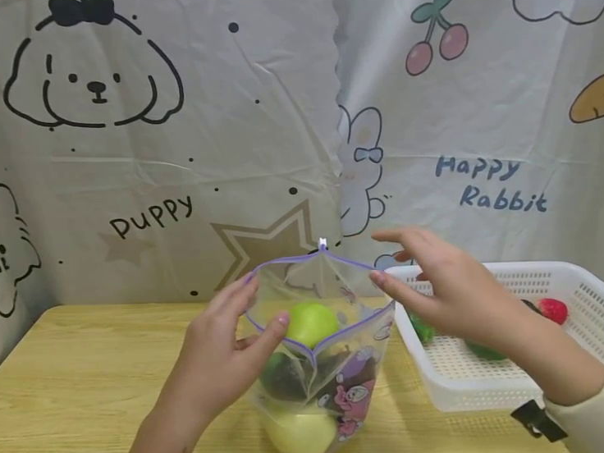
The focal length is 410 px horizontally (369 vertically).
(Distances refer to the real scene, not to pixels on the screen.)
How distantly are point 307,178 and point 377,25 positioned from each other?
0.26 meters

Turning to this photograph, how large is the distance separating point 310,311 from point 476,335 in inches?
8.84

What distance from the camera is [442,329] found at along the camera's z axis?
13.48 inches

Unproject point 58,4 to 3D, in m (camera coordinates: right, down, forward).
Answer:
(-0.308, -0.312, 0.527)

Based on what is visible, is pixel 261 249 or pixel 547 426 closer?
pixel 547 426

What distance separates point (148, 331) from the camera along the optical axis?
0.66 metres

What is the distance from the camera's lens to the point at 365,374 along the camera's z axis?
0.46 m

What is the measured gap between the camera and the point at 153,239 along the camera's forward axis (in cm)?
68.0

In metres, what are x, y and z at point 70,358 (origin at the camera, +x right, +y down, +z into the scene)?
(-0.350, 0.222, 0.611)

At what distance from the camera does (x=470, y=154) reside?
2.303 ft

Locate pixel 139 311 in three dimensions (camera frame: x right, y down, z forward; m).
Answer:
(-0.288, 0.168, 0.719)

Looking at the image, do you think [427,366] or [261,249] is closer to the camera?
[427,366]

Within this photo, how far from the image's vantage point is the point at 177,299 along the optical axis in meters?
0.74

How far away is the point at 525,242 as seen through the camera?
2.458 feet

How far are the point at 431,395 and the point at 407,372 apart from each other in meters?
0.06

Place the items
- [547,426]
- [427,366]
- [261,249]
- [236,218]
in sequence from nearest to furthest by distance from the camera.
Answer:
[547,426] < [427,366] < [236,218] < [261,249]

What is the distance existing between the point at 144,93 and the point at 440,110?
1.488 feet

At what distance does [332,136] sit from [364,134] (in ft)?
0.18

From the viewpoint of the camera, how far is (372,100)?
2.034 ft

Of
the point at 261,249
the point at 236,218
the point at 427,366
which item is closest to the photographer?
the point at 427,366

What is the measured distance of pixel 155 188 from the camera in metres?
0.64

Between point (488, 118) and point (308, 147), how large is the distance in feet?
1.02
